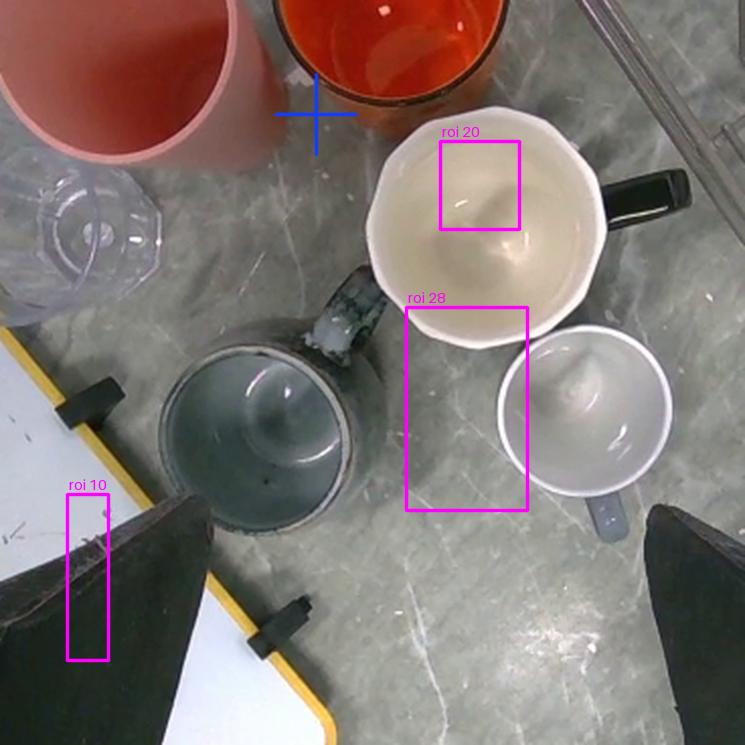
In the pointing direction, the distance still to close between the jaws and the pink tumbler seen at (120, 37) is 23.4 cm.
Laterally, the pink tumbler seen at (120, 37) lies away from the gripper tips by 12.8 cm left.
